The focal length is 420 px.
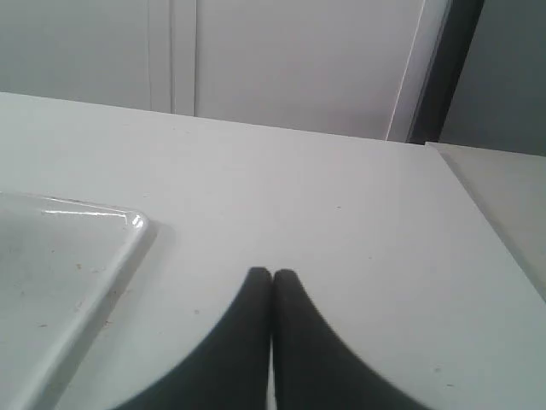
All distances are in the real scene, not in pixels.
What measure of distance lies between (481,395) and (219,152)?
419 mm

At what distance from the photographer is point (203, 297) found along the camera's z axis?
1.156 feet

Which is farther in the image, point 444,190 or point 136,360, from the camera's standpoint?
point 444,190

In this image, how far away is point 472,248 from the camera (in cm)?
43.9

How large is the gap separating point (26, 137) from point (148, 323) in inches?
15.44

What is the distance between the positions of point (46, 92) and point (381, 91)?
638mm

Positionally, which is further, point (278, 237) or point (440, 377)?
point (278, 237)

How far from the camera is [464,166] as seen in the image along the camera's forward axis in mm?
624

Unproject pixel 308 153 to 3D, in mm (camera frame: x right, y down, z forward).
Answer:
(54, -48, 624)

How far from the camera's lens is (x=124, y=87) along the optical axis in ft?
2.618

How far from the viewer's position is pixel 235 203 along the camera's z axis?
48.3cm

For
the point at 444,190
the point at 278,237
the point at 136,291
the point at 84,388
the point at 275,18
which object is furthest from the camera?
the point at 275,18

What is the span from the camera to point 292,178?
21.66 inches

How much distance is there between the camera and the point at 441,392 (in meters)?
0.289

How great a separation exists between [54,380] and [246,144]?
408 mm

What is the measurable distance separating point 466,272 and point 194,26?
22.77 inches

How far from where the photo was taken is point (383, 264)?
15.95 inches

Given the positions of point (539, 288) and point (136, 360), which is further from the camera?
point (539, 288)

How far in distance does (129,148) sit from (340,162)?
29.7 cm

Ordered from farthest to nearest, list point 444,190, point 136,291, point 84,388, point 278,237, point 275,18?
point 275,18
point 444,190
point 278,237
point 136,291
point 84,388

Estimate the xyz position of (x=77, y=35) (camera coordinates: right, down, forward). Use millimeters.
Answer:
(-347, -267, 756)

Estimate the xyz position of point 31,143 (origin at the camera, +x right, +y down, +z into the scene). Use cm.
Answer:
(-32.0, -5.5, 56.7)

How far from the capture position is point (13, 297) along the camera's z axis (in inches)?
12.75
